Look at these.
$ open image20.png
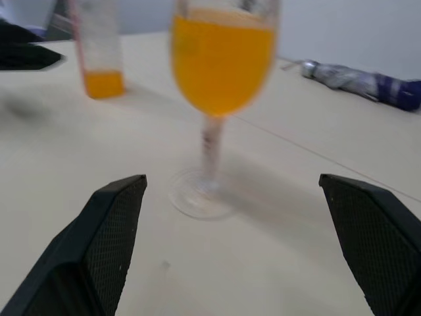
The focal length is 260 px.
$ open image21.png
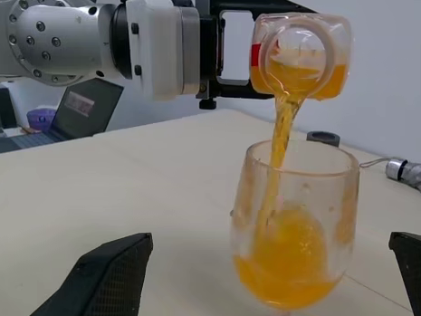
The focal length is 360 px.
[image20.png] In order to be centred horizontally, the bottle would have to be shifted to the right.
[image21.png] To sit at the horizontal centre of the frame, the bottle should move left.
